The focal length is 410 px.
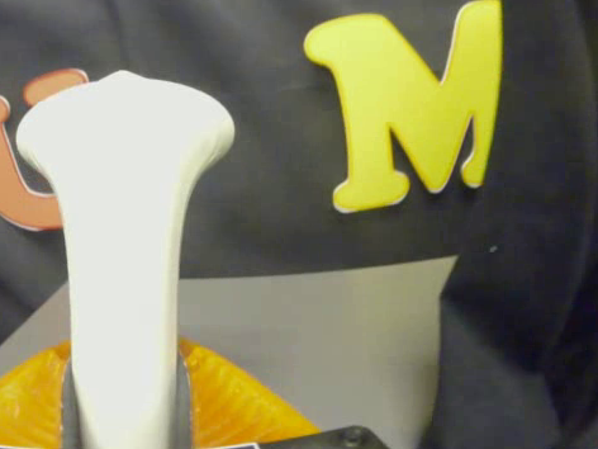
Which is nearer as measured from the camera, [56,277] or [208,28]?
[208,28]

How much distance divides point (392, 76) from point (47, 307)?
0.596 metres

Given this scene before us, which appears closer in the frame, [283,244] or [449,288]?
[449,288]

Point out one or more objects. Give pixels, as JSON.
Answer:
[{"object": "orange garment", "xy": [247, 407]}, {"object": "white garment steamer", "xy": [126, 249]}]

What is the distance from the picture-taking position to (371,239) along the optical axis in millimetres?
685

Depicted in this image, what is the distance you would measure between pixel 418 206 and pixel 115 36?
0.568m

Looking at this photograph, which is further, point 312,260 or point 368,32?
point 312,260

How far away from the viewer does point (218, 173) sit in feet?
1.998

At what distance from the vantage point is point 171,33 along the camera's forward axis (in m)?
0.510

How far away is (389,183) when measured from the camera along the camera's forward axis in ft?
2.071

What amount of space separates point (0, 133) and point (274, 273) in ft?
1.793

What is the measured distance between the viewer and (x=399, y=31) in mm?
527

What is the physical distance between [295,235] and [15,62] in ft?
1.851

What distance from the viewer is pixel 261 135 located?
23.25 inches

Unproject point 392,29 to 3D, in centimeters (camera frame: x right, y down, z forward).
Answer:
(16.3, -30.1, 52.2)

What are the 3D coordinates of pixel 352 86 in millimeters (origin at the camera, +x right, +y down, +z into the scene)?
(89, -214, 553)

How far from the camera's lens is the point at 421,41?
1.764 ft

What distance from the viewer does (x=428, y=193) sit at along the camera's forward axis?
2.152 feet
